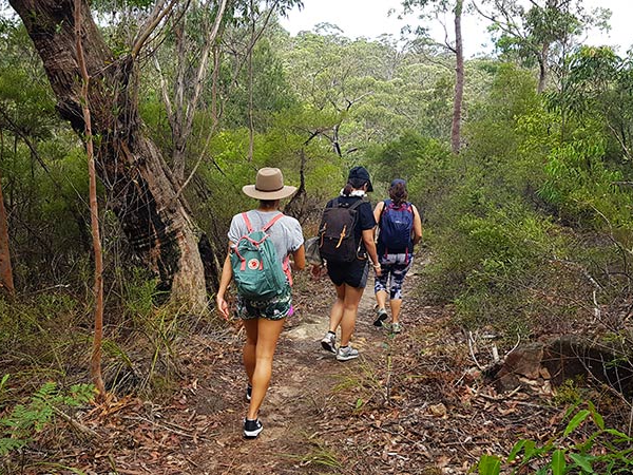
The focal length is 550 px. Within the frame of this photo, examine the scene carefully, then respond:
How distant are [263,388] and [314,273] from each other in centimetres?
168

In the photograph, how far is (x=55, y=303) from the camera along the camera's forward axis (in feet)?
17.7

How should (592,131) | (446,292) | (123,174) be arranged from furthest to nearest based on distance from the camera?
(592,131)
(446,292)
(123,174)

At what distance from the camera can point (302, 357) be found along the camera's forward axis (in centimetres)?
539

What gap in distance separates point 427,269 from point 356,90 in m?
29.7

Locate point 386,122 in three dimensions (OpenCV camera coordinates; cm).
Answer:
(462, -754, 3610)

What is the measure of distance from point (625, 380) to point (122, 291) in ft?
14.7

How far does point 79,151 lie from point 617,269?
6.49 m

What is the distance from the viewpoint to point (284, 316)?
145 inches

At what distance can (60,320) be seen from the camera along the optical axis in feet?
16.2

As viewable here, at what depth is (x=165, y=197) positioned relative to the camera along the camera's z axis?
6.06 meters

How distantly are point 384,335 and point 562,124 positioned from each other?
253 inches

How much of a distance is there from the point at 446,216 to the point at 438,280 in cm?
382

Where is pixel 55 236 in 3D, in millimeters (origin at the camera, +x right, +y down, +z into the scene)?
(-3179, -6, 6728)

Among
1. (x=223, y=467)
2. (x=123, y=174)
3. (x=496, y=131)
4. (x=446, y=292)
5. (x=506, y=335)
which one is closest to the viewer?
(x=223, y=467)

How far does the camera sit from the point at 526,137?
11523 mm

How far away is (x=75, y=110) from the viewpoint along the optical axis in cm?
514

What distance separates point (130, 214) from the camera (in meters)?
5.94

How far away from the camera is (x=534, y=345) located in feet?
12.8

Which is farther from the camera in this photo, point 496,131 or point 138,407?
point 496,131

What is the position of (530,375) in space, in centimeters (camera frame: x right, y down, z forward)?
(150, 97, 383)

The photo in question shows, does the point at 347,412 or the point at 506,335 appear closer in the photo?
the point at 347,412

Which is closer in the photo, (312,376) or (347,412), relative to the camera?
(347,412)
